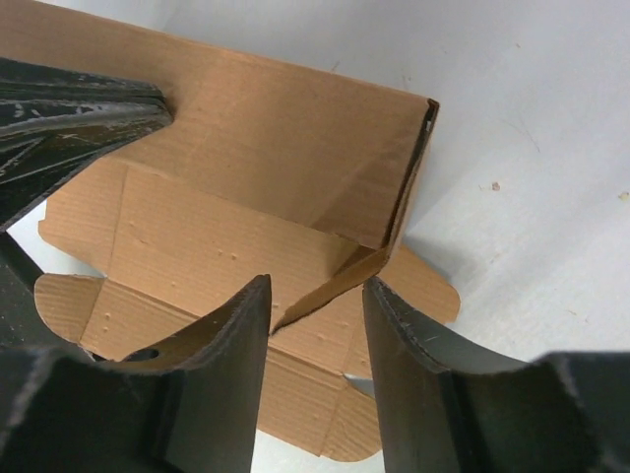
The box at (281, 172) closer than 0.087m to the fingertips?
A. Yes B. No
A
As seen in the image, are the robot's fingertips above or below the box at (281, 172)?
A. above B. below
B
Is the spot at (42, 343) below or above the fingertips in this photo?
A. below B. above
A
